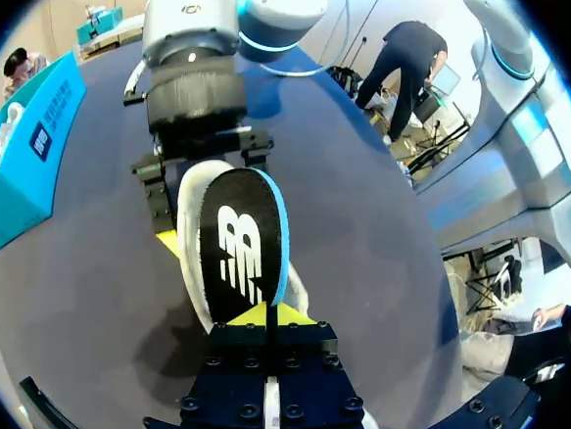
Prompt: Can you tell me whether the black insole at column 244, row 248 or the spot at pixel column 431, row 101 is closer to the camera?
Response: the black insole at column 244, row 248

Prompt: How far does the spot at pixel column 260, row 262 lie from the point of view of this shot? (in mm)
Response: 109 millimetres

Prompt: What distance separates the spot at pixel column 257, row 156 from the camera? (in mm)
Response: 183 millimetres

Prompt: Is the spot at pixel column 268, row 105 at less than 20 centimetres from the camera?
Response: no

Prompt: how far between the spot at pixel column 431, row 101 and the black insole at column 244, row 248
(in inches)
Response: 103.5 inches

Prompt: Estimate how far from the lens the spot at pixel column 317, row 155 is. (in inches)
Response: 12.8 inches

